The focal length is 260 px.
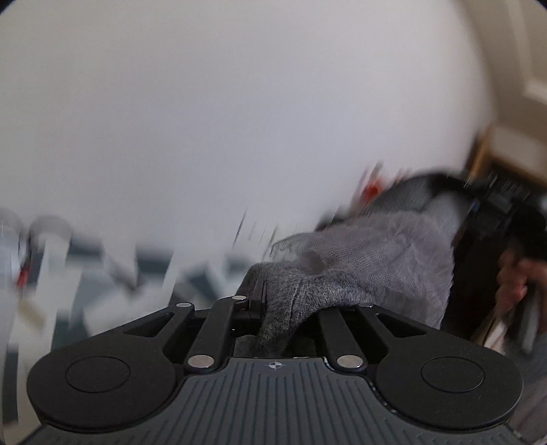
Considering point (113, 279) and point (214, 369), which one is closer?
point (214, 369)

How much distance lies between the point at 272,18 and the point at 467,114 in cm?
145.0

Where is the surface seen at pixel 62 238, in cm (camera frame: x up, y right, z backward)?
(-3.1, -52.3, -46.5)

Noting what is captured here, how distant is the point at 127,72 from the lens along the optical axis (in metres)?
0.402

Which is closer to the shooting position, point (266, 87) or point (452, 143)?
point (266, 87)

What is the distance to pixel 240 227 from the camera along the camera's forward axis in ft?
2.439

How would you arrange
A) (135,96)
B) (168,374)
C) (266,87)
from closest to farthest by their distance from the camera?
(168,374)
(135,96)
(266,87)

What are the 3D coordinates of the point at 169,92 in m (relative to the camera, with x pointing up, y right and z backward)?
(0.295, -0.234, -0.474)

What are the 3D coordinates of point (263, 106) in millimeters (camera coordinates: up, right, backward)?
(306, -30, -604)

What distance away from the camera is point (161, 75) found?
0.446 metres

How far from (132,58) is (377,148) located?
85.5 cm

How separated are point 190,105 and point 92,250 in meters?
0.423

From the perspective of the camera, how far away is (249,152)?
64.8cm

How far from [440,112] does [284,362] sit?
4.620ft

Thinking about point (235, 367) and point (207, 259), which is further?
point (207, 259)

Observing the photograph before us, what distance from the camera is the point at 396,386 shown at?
4.7 centimetres

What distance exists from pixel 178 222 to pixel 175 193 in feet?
0.267

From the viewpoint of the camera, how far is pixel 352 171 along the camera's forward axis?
2.865 ft

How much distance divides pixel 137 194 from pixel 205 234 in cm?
22.5

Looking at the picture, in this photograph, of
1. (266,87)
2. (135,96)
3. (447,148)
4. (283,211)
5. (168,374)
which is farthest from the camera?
(447,148)

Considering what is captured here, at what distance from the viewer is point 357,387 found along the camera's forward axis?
0.050 metres

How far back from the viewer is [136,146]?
0.492m

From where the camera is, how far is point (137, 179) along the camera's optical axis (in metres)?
0.527
